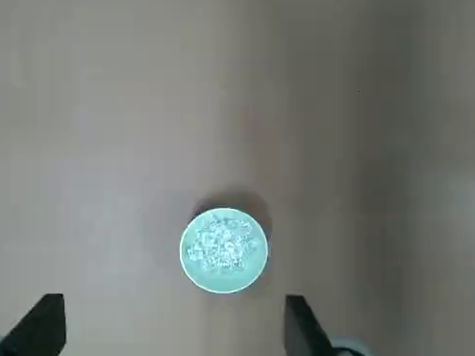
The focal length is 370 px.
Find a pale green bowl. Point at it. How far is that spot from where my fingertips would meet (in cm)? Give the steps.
Where the fingertips would meet: at (177, 300), depth: about 15.6 cm
Pale green bowl: at (223, 249), depth: about 60.2 cm
Forward = object depth - fingertip depth = 60.2 - 15.6 = 44.6 cm
Right of the fingertips: about 5.1 cm
Down from the fingertips: about 6.2 cm
Distance = sqrt(forward^2 + right^2 + down^2) = sqrt(44.6^2 + 5.1^2 + 6.2^2) = 45.3 cm
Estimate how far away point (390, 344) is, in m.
0.64
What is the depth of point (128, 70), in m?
0.59
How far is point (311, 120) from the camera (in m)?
0.60
